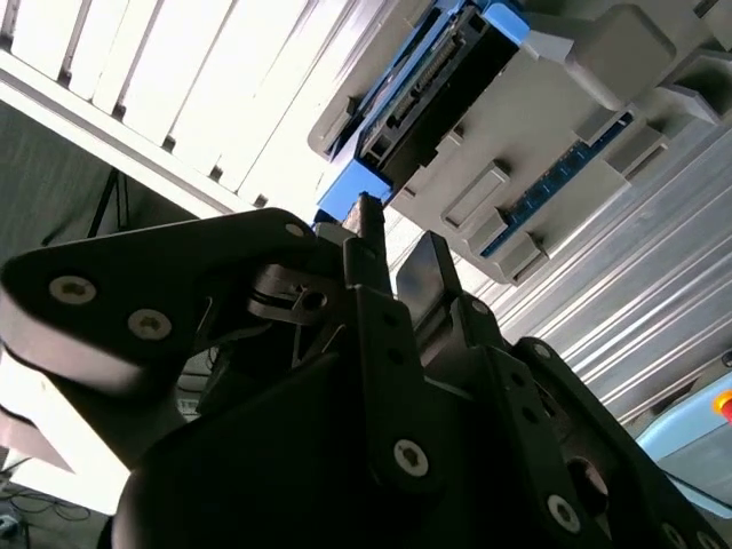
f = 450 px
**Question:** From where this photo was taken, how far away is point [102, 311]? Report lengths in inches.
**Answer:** approx. 2.7 inches

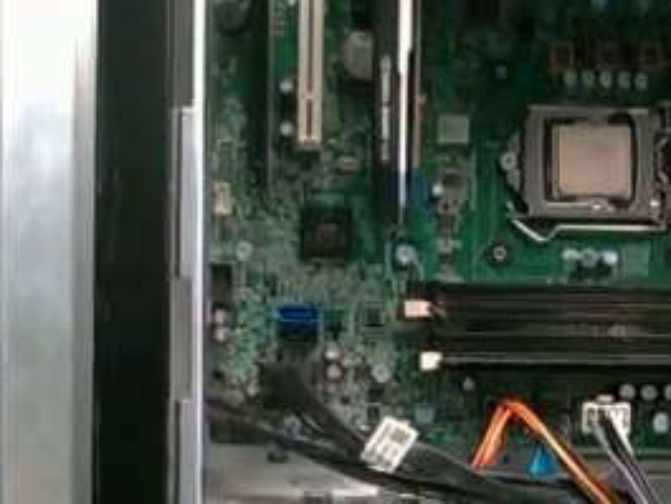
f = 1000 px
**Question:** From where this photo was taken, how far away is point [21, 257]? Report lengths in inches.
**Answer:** approx. 17.2 inches

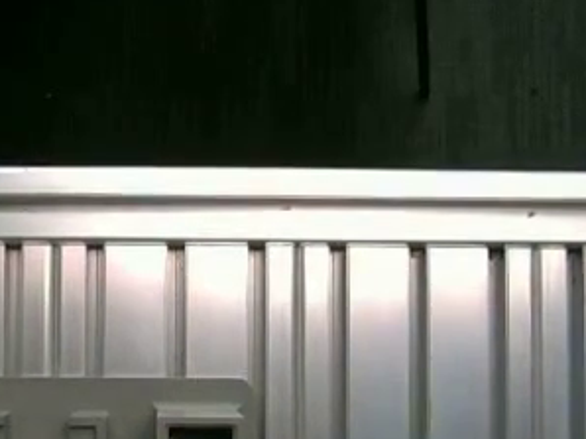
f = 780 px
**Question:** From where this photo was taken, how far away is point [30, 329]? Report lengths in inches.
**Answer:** approx. 14.3 inches

